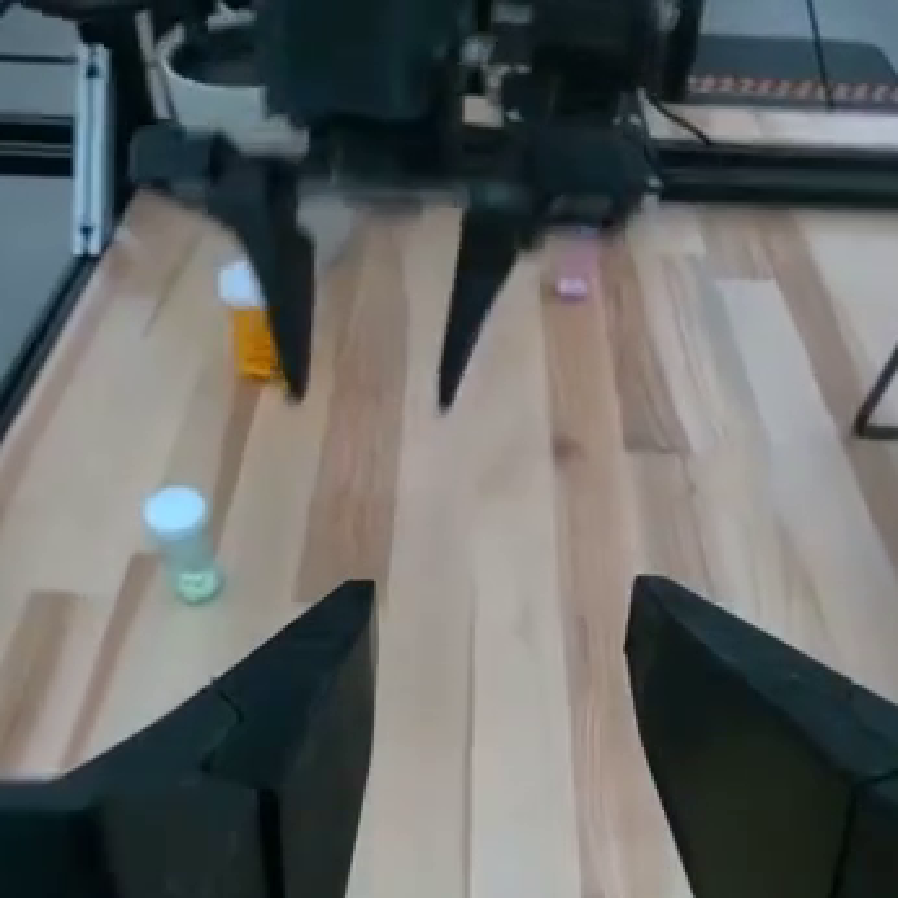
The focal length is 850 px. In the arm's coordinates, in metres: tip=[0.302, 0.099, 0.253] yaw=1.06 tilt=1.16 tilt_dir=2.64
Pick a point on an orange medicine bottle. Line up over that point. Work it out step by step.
Orange medicine bottle: pixel (245, 351)
Going straight down, the gripper lands: below the image
Gap right in the image ≈ -0.126 m
Gap up in the image ≈ 0.354 m
Image right, in the arm's axes = (cos(yaw), sin(yaw)) = (cos(1.06), sin(1.06)) = (0.489, 0.872)
Image up, in the arm's axes = (-sin(yaw), cos(yaw)) = (-0.872, 0.489)
Move = gap right × image right + gap up × image up = -0.126 × (0.489, 0.872) + 0.354 × (-0.872, 0.489) = (-0.370, 0.063) m
Goal = tip + move = (0.302, 0.099) + (-0.370, 0.063) = (-0.068, 0.162) m
Length of the move = √((-0.370)² + 0.063²) = 0.375 m
Lined up before the move (within 0.02 m)? 0.375 ≥ 0.02, so no
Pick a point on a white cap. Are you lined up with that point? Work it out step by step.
White cap: pixel (175, 507)
Going straight down, the gripper lands: below the image
Gap right in the image ≈ -0.127 m
Gap up in the image ≈ 0.194 m
Image right, in the arm's axes = (cos(yaw), sin(yaw)) = (cos(1.06), sin(1.06)) = (0.489, 0.872)
Image up, in the arm's axes = (-sin(yaw), cos(yaw)) = (-0.872, 0.489)
Move = gap right × image right + gap up × image up = -0.127 × (0.489, 0.872) + 0.194 × (-0.872, 0.489) = (-0.231, -0.016) m
Goal = tip + move = (0.302, 0.099) + (-0.231, -0.016) = (0.071, 0.083) m
Length of the move = √((-0.231)² + (-0.016)²) = 0.232 m
Lined up (within 0.02 m)? 0.232 ≥ 0.02, so no
